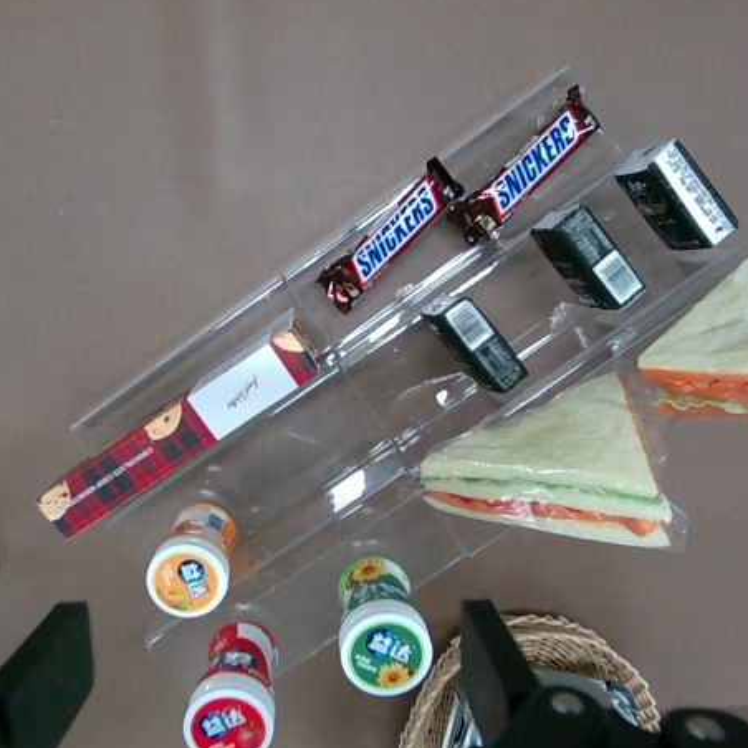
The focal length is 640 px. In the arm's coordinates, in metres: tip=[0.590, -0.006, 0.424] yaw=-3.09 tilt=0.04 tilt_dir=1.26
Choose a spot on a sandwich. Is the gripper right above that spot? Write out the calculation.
Sandwich: pixel (558, 469)
Spot straight below the gripper: (319, 370)
Offset right in the image ~ 0.141 m
Offset up in the image ~ -0.030 m
Image right, in the arm's axes = (cos(yaw), sin(yaw)) = (cos(-3.09), sin(-3.09)) = (-0.999, -0.052)
Image up, in the arm's axes = (-sin(yaw), cos(yaw)) = (0.052, -0.999)
Move = offset right * image right + offset up * image up = 0.141 * (-0.999, -0.052) + (-0.030) * (0.052, -0.999) = (-0.142, 0.023) m
New position = tip + move = (0.590, -0.006) + (-0.142, 0.023) = (0.448, 0.017) m
Distance to move = sqrt((-0.142)**2 + 0.023**2) = 0.144 m
Lined up (within 0.02 m)? 0.144 >= 0.02, so no
